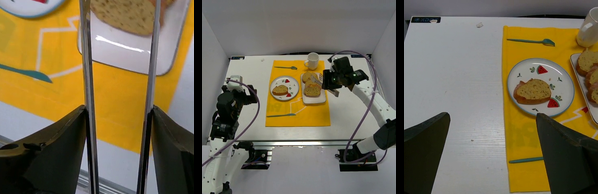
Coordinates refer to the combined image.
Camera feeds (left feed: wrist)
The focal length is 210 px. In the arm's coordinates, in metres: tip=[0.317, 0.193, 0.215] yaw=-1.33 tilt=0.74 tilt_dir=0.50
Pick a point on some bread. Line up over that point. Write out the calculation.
Bread: at (125, 8)
Where the gripper would land: (151, 76)
Gap right in the image ≈ -0.032 m
Gap up in the image ≈ 0.100 m
Image right, in the arm's axes = (cos(yaw), sin(yaw)) = (cos(-1.33), sin(-1.33)) = (0.238, -0.971)
Image up, in the arm's axes = (-sin(yaw), cos(yaw)) = (0.971, 0.238)
Move = gap right · image right + gap up · image up = -0.032 · (0.238, -0.971) + 0.100 · (0.971, 0.238) = (0.089, 0.055) m
New position = tip + move = (0.317, 0.193) + (0.089, 0.055) = (0.406, 0.248) m
Distance to move = √(0.089² + 0.055²) = 0.105 m
Lined up before moving (within 0.02 m)? 0.105 ≥ 0.02, so no
